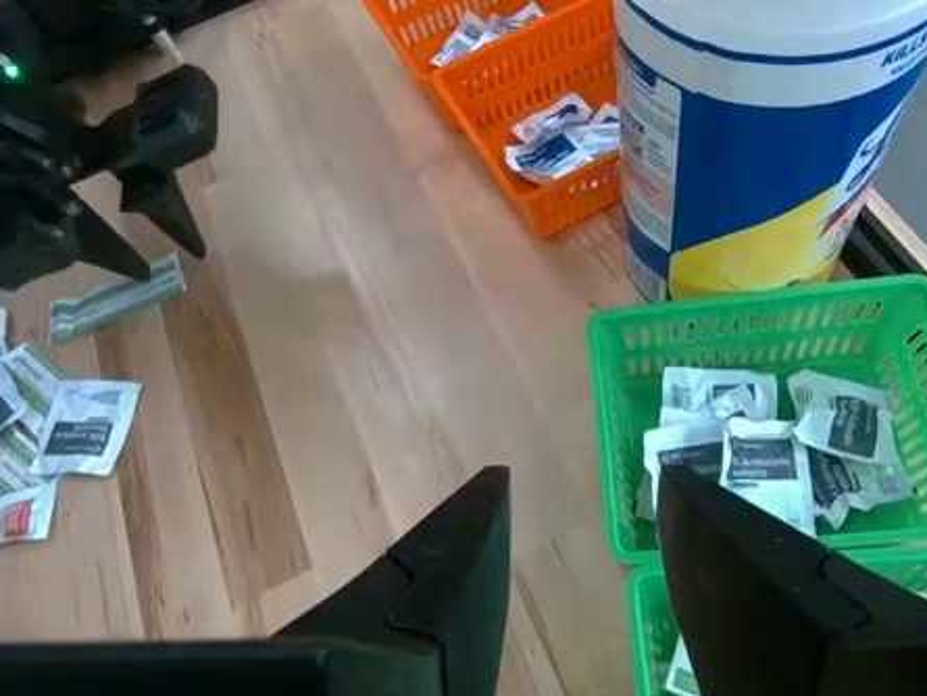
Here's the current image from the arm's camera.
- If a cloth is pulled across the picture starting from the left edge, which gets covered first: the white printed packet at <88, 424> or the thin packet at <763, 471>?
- The white printed packet
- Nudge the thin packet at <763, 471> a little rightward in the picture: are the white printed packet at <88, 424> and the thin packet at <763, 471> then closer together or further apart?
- Further apart
